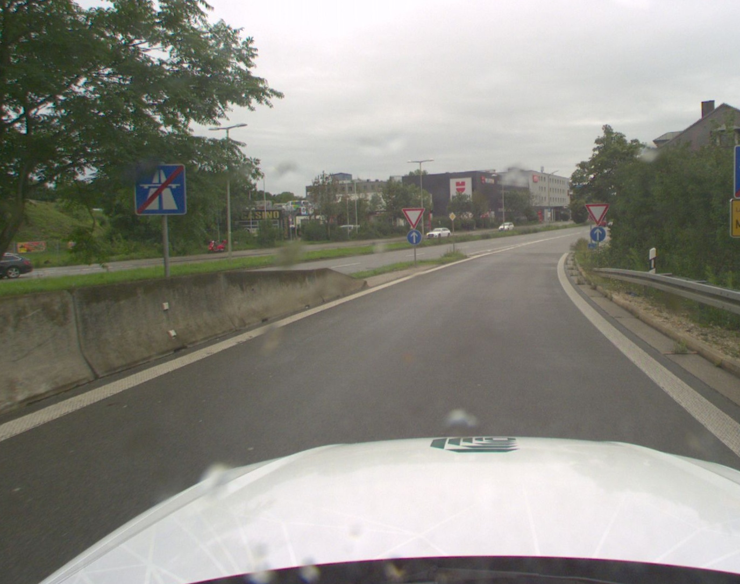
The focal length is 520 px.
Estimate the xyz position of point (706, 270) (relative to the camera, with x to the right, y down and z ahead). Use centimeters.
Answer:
(837, -47, 1174)

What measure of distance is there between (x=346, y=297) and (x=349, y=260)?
22.1 m

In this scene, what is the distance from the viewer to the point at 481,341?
771 cm

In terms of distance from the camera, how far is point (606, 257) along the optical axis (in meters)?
18.0

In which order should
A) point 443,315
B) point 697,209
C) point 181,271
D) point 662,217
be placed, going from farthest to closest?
1. point 181,271
2. point 662,217
3. point 697,209
4. point 443,315

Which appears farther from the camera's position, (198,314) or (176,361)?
(198,314)

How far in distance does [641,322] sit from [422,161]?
4444 cm

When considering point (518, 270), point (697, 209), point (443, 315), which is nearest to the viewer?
point (443, 315)

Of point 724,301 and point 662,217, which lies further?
point 662,217

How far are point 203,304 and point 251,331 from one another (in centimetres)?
89

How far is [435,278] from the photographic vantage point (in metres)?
19.7

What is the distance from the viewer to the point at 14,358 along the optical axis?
5.69 metres

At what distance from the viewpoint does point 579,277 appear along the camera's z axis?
16.5 meters

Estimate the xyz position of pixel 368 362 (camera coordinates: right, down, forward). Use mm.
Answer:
(33, 847, 6626)

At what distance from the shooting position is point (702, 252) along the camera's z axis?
36.8ft

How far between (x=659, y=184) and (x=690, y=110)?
28.9ft

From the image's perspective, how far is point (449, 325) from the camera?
9.29 meters

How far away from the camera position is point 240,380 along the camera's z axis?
6.14 metres

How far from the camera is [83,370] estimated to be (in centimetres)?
632

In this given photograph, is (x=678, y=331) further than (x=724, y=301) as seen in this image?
Yes

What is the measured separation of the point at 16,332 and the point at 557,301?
10149 mm

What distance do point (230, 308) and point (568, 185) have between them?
19.3m

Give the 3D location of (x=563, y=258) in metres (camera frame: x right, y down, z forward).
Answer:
(12.00, -2.02, 30.72)
